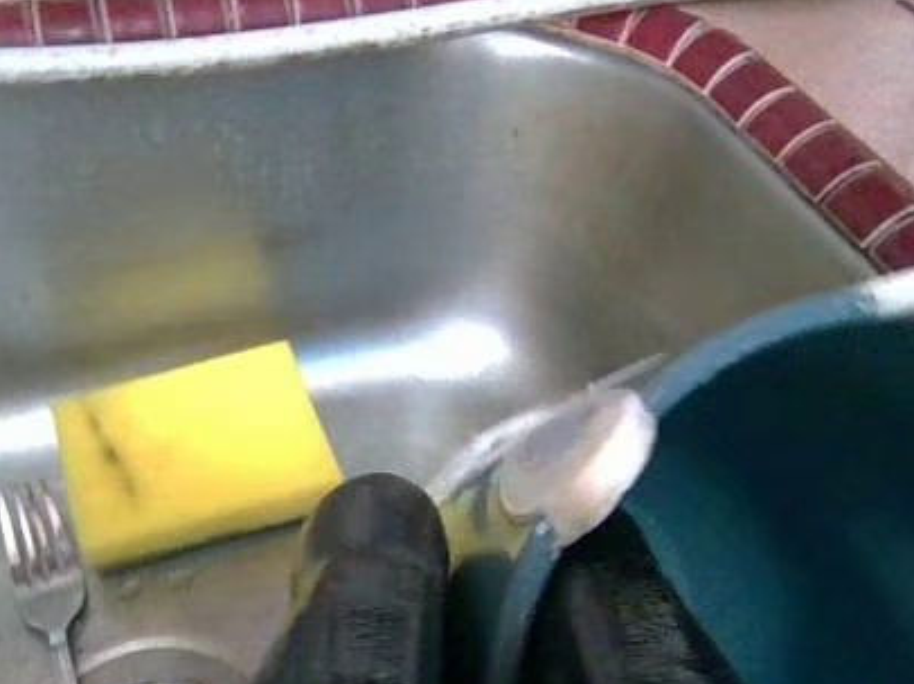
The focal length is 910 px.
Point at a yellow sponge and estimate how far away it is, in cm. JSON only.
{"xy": [203, 451], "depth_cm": 32.4}
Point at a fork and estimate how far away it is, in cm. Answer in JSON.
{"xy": [43, 561], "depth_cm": 32.1}
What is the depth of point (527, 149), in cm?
30.0
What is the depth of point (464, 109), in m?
0.292
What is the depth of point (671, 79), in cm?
26.8
